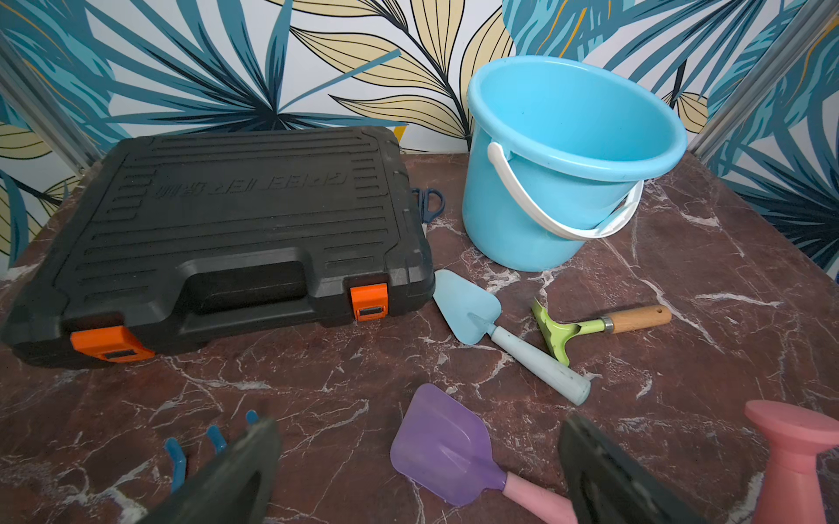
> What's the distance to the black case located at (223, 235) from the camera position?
Its depth is about 11.7 inches.
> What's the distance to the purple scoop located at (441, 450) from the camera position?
Its depth is about 10.5 inches.
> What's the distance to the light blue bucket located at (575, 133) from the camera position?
Its depth is about 15.6 inches.
